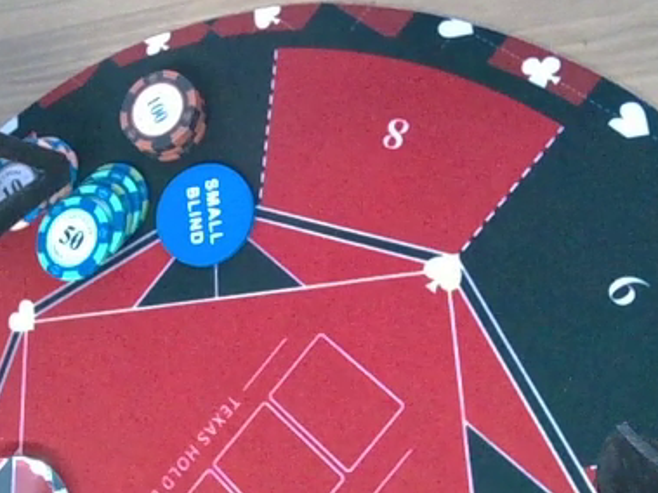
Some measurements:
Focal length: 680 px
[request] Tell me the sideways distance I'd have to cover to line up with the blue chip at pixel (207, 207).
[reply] left: 32mm
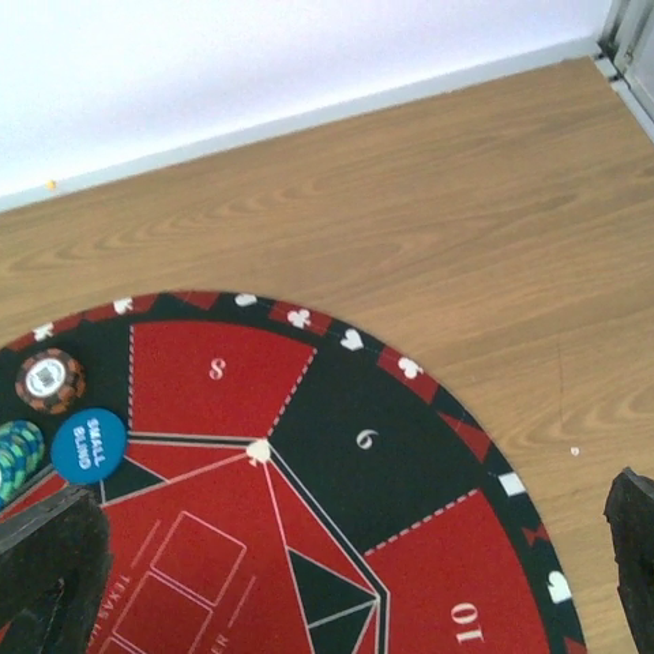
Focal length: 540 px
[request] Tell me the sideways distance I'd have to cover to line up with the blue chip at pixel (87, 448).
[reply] left: 170mm
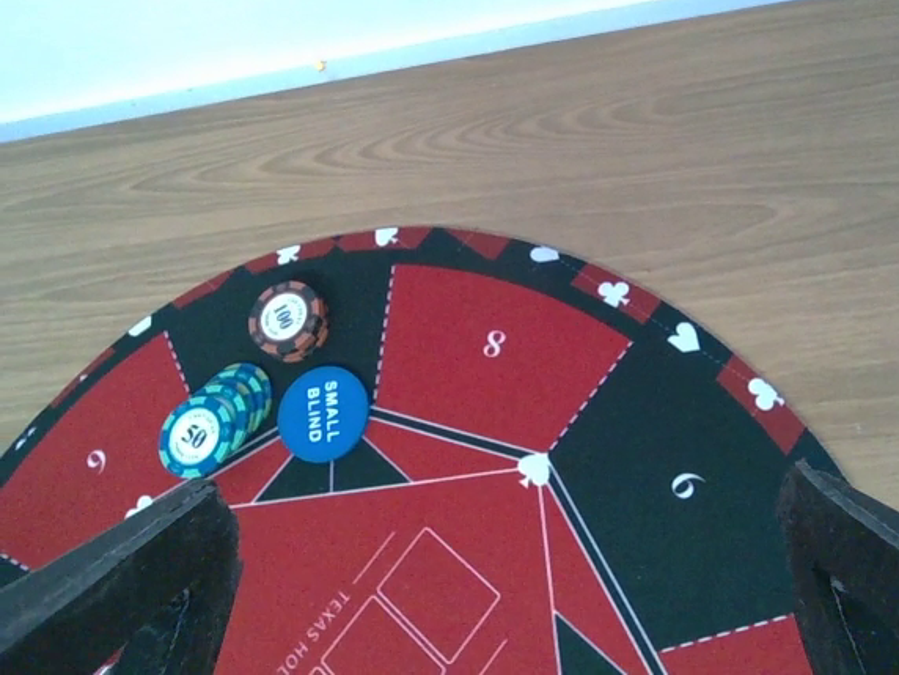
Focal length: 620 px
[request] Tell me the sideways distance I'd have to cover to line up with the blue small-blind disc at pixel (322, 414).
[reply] left: 92mm
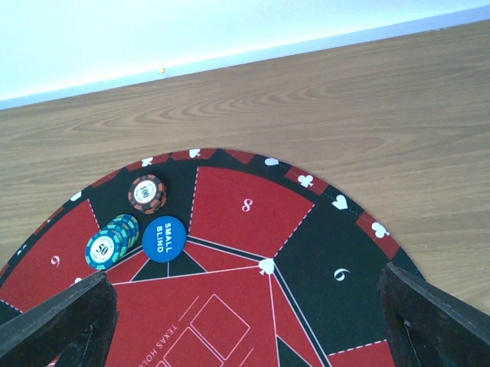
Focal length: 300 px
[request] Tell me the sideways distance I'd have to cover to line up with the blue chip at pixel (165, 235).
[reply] left: 84mm
